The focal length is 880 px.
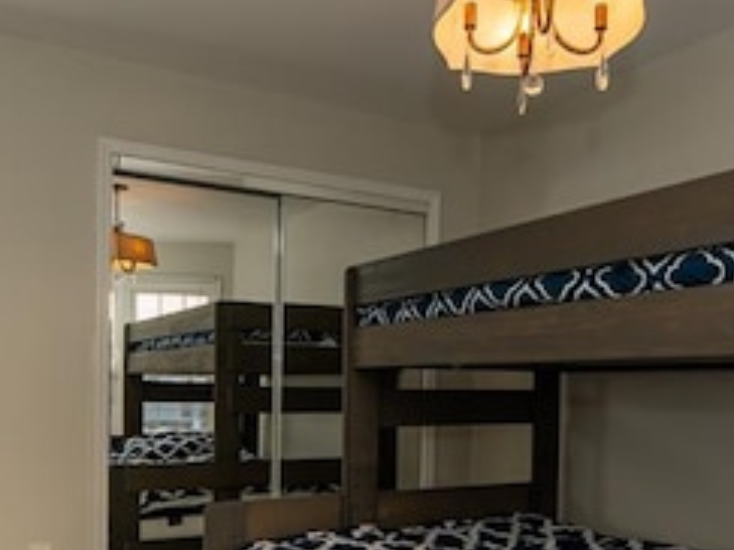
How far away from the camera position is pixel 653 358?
1773 mm

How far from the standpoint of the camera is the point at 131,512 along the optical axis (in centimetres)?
333

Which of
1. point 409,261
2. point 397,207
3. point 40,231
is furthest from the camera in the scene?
point 397,207

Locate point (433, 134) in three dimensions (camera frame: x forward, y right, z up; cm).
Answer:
(410, 30, 61)

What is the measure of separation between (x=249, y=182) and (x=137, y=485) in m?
1.29

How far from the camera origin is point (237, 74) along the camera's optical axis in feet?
11.5

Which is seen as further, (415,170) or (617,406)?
(415,170)

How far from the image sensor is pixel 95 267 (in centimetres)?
328

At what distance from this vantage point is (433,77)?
138 inches

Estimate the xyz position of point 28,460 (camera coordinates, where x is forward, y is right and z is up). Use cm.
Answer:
(307, -121, -67)

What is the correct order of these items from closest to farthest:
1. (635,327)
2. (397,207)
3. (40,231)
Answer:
(635,327)
(40,231)
(397,207)

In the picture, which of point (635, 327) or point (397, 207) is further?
point (397, 207)

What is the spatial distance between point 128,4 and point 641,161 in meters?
1.88

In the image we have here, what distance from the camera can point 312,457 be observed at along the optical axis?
379 centimetres

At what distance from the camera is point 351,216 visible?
3982 mm

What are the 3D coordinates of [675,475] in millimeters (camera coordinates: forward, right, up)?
(3000, 1072, -704)

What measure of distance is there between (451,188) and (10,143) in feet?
6.20

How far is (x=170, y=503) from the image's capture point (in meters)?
3.49

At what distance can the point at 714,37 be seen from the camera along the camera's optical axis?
3.09m

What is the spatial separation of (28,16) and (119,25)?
290mm

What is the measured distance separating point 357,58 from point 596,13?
1.54 m

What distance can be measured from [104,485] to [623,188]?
88.7 inches
